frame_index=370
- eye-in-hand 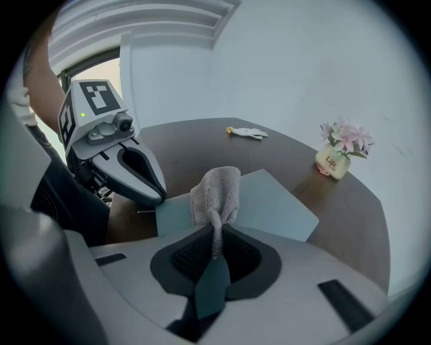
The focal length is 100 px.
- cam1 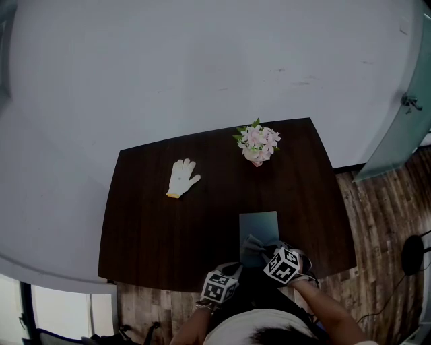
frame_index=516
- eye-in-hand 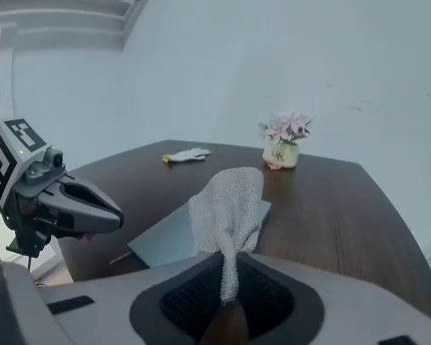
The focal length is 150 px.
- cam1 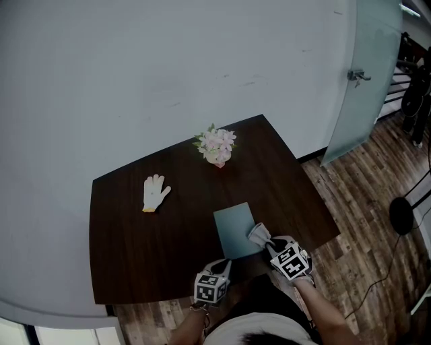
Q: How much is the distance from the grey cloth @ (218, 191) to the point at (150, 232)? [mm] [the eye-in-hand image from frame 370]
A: around 113 mm
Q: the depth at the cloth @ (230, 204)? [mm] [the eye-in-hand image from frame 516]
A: around 122 mm
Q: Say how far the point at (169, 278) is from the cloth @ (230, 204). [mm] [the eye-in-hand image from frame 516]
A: around 72 mm
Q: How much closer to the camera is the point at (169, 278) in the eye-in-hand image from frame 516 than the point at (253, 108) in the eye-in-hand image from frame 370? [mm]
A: 641 mm
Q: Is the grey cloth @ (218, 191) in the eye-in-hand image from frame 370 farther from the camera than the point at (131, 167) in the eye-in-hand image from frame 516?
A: no
